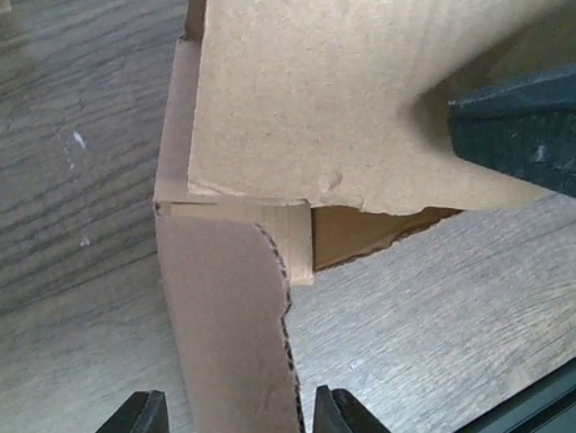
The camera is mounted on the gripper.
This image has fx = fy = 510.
Aligning the TCP with the paper box seen at x=321, y=64 requires a shift to the right.
Looking through the camera, the paper box seen at x=321, y=64 is about 98 mm away.
Measured in the wrist cam image, the paper box seen at x=321, y=64's vertical distance from the end effector's aim line is 60 mm up.
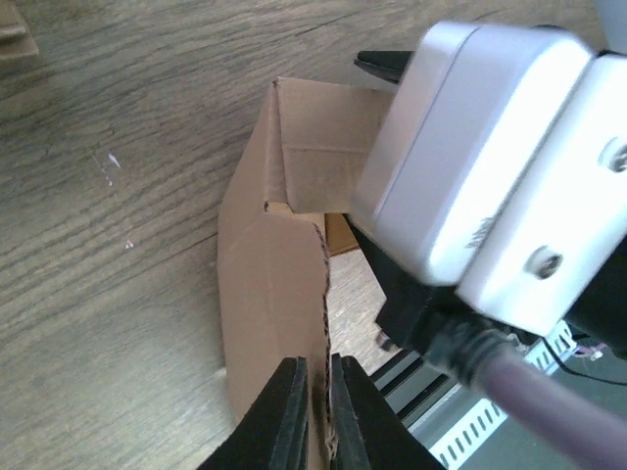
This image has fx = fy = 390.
Aligning the TCP with the box seen at x=281, y=225 requires a shift to the left.
Looking through the camera, the box seen at x=281, y=225 is about 131 mm away.
Measured in the wrist cam image, the box seen at x=281, y=225's vertical distance from the end effector's aim line is 20 mm up.
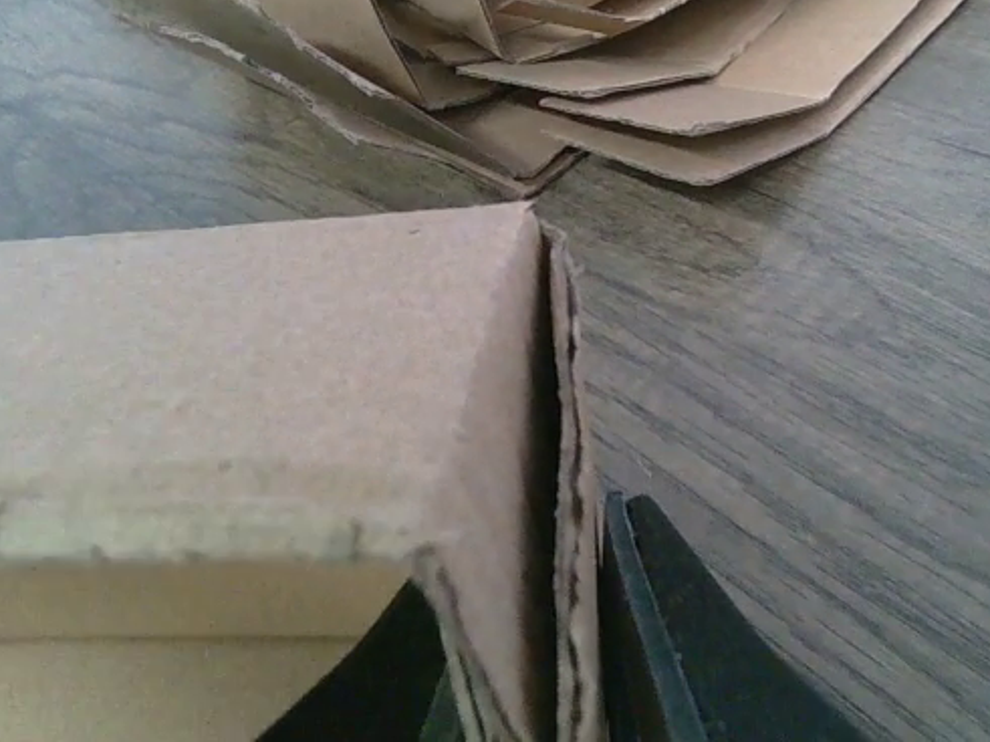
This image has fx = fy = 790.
Aligning the TCP with the paper box seen at x=192, y=444 requires a shift to the left.
Looking through the camera, the paper box seen at x=192, y=444 is about 52 mm away.
Measured in the wrist cam image, the paper box seen at x=192, y=444's vertical distance from the end effector's aim line is 38 mm up.
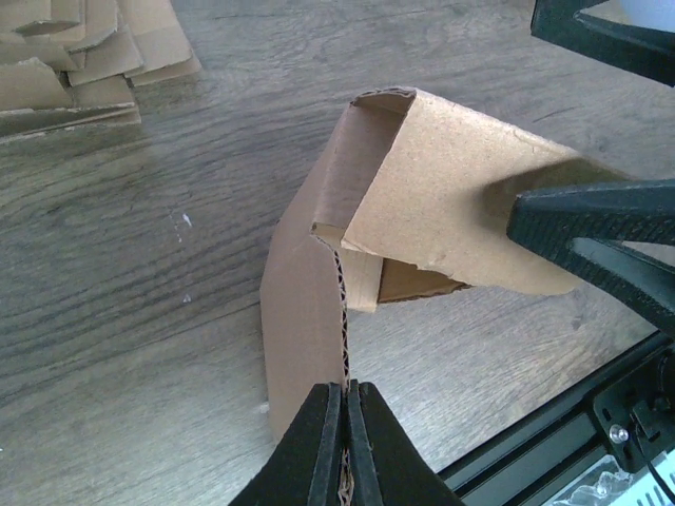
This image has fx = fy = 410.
Aligning the TCP with the paper box seen at x=397, y=216 requires a shift to the right.
Looking through the camera, the paper box seen at x=397, y=216 is about 116 mm away.
Measured in the wrist cam image, the paper box seen at x=397, y=216's vertical distance from the end effector's aim line is 33 mm up.
